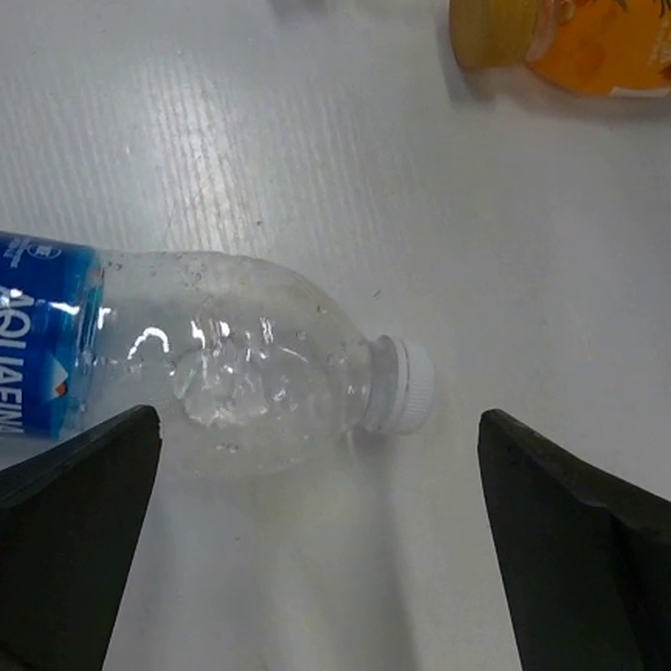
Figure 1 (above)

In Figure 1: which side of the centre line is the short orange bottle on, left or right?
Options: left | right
right
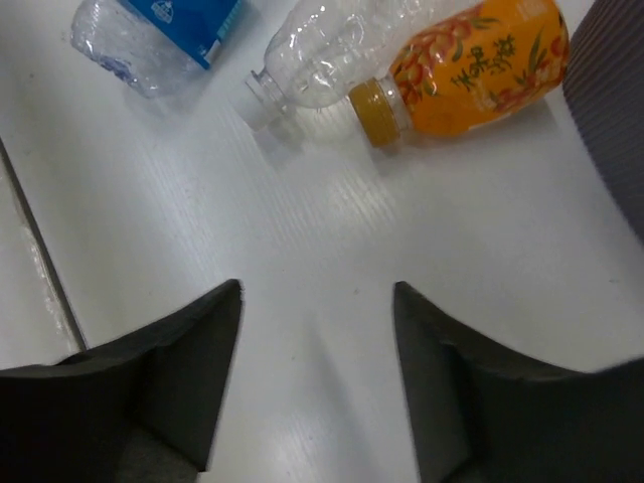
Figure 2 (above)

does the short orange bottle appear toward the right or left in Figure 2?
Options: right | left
right
